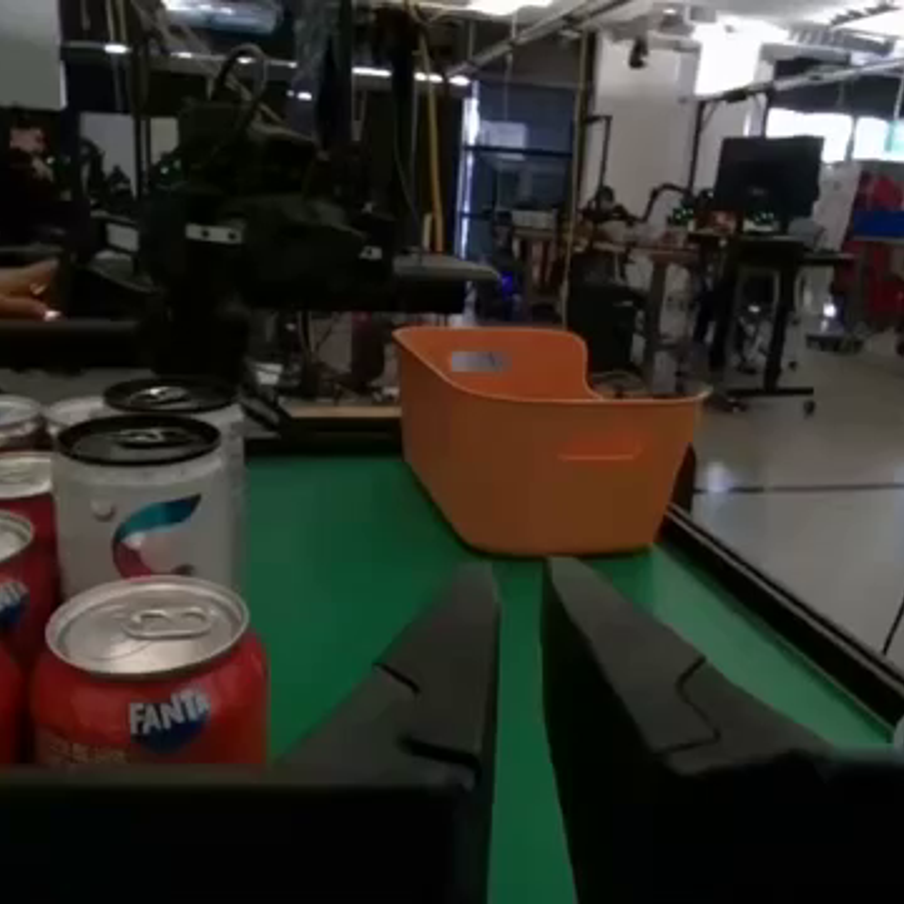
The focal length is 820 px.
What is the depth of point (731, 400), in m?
4.622
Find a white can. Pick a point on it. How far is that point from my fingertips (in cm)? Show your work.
Where the fingertips would meet: at (497, 595), depth ≈ 10.9 cm
White can: at (141, 465), depth ≈ 25.8 cm
Forward = object depth - fingertip depth = 25.8 - 10.9 = 14.9 cm
Right of the fingertips ≈ -9.8 cm
Down from the fingertips ≈ -1.6 cm
Straight-line distance = sqrt(forward^2 + right^2 + down^2) = sqrt(14.9^2 + (-9.8)^2 + (-1.6)^2) = 17.9 cm
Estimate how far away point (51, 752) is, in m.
0.205
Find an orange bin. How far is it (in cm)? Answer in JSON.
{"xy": [543, 460], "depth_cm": 53.1}
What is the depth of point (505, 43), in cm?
515.1
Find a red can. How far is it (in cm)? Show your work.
Pixel: (151, 664)
Opposite edges: (35, 672), (264, 669)
Size in pixels = sqrt((264 - 35)^2 + (672 - 669)^2) = 229 px
Actual size ≈ 5.9 cm
Distance = focal length * actual size / size in pixels = 820 * 5.9 / 229 = 21.1 cm
